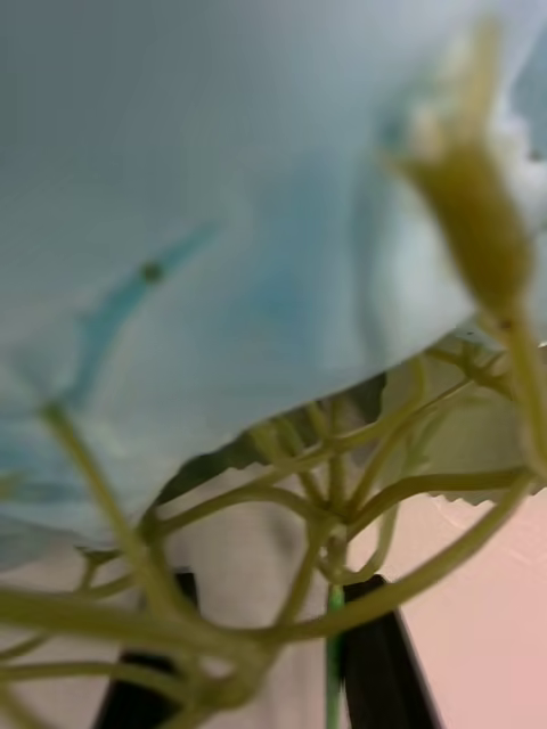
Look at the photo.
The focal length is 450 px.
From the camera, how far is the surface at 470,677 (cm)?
13.0
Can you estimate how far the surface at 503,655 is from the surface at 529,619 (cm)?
1.4
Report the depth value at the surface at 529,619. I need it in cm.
13.0
